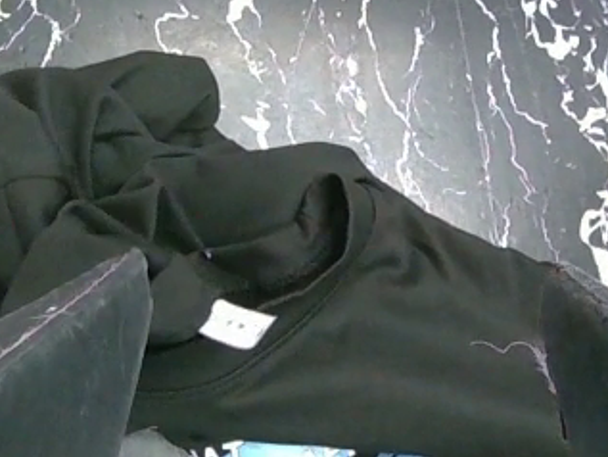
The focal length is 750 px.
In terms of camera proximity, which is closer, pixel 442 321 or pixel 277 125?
pixel 442 321

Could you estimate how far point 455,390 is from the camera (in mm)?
311

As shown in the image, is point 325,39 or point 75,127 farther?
point 325,39

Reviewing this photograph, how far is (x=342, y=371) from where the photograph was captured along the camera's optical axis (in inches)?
11.95

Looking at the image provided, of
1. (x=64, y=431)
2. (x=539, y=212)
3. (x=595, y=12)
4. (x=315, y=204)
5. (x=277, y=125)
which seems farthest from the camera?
(x=595, y=12)

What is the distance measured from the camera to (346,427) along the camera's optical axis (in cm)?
30.4

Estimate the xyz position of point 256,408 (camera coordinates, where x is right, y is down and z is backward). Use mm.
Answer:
(-18, 69, -296)

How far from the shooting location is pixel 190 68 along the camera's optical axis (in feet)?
1.116

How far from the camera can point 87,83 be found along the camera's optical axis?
12.61 inches

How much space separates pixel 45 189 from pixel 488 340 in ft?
0.647

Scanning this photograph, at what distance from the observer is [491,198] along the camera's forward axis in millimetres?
401

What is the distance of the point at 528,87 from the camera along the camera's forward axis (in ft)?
1.383

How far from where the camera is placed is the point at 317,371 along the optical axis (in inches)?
11.87

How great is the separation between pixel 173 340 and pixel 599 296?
7.13 inches

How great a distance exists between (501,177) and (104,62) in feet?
0.702

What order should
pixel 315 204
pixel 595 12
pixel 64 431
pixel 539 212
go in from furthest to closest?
pixel 595 12
pixel 539 212
pixel 315 204
pixel 64 431

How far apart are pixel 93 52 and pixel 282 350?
17.2 centimetres

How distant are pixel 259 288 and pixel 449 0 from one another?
8.45 inches

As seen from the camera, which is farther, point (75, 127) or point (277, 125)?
point (277, 125)

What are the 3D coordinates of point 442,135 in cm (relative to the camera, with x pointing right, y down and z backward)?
(7.5, -5.0, -40.1)

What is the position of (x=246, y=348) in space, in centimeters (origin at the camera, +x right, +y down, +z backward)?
(-2.1, 4.5, -29.2)

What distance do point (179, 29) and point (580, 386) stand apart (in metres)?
0.301

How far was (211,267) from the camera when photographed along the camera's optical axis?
0.313 metres
